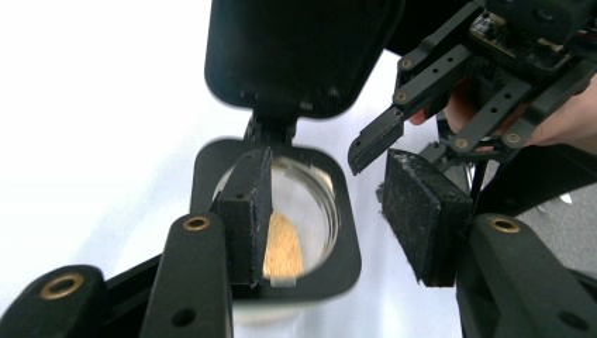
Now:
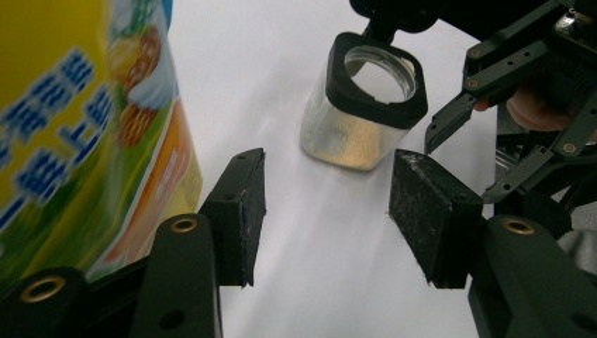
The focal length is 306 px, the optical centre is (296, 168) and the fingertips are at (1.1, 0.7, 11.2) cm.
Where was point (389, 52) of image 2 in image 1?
[292, 160]
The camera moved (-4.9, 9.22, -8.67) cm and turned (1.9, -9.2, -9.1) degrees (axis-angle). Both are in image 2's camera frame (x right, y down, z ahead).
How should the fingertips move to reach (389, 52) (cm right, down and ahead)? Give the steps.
Same point in image 1: (292, 160)
Lens distortion: small
With the camera's turn undone = (292, 160) rotated by (-1.9, 9.2, 9.1) degrees = (342, 173)
Disparity in y = 173 - 52 = 121 px
Pixels from centre = 173 - 168 = 5 px
Depth = (focal length * move down - pixels from centre * move ahead) / disparity = (306 * 9.22 - 5 * (-8.67)) / 121 = (2821.32 - (-43.35)) / 121 = 2864.67 / 121 = 23.7 cm
Right of the camera = (x - centre x) * depth / focal length = (389 - 296) * 23.7 / 306 = 7.2 cm
Down from the camera = (y - centre y) * depth / focal length = (52 - 168) * 23.7 / 306 = -9.0 cm
Offset = (right, down, depth) - fingertips = (7.2, -9.0, 23.7) - (1.1, 0.7, 11.2) = (6.1, -9.7, 12.5) cm
Between the fingers? no
